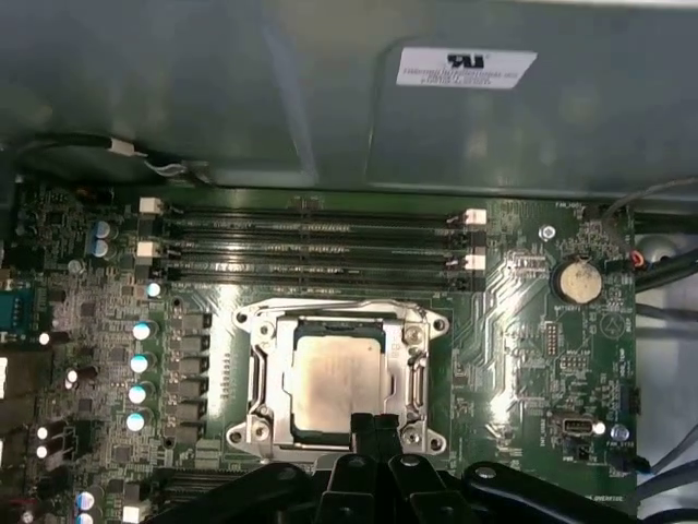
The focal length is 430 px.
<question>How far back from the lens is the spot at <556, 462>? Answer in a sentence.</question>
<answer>Seen from the camera, the spot at <556, 462> lies at a depth of 20.2 centimeters.</answer>
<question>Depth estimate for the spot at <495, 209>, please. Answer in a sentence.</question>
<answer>Along the camera's viewing axis, the spot at <495, 209> is 21.2 centimeters out.</answer>
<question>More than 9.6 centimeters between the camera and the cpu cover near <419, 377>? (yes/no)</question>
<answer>Yes</answer>
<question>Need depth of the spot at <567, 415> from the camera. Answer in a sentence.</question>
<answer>The spot at <567, 415> lies at roughly 19.7 centimeters from the camera.</answer>
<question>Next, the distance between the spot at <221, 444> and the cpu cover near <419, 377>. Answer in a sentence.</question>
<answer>The vector from the spot at <221, 444> to the cpu cover near <419, 377> has a length of 9.7 centimeters.</answer>
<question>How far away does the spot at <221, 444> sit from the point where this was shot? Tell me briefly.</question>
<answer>The camera depth at the spot at <221, 444> is 20.2 centimeters.</answer>
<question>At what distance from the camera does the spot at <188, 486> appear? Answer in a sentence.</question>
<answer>The spot at <188, 486> has a depth from the camera of 19.7 centimeters.</answer>
